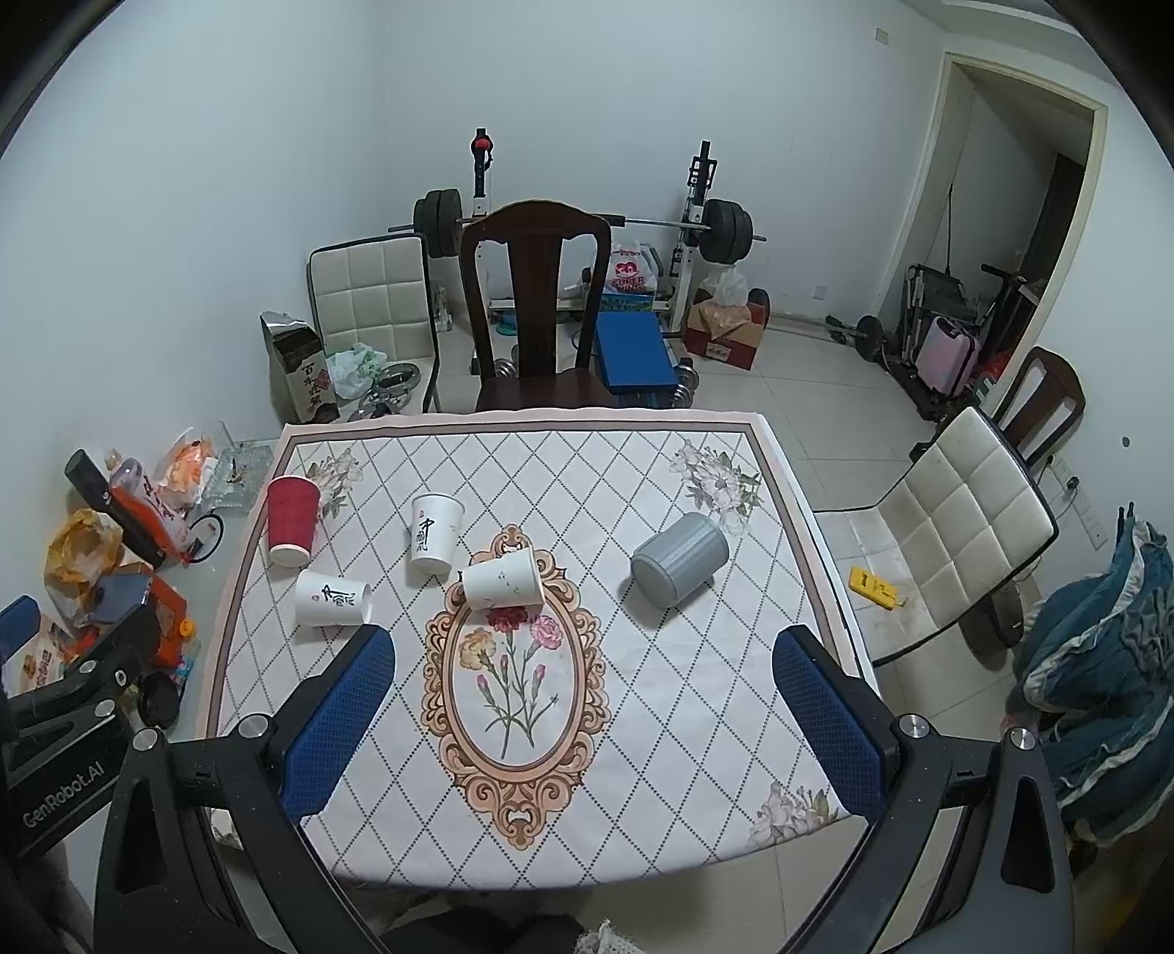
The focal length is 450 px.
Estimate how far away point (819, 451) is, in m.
1.85
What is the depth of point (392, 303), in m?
1.25
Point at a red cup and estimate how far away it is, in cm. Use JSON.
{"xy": [291, 498], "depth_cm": 54.0}
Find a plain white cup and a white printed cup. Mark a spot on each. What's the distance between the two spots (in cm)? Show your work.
Plain white cup: pixel (507, 581), depth ≈ 50.4 cm
White printed cup: pixel (323, 601), depth ≈ 46.7 cm
Gap in the image plane ≈ 22.5 cm
Depth gap = 50.4 − 46.7 = 3.7 cm
Total distance = √(gap in the image plane² + depth gap²) = √(22.5² + 3.7²) = 22.8 cm
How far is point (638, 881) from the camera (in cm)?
34.9
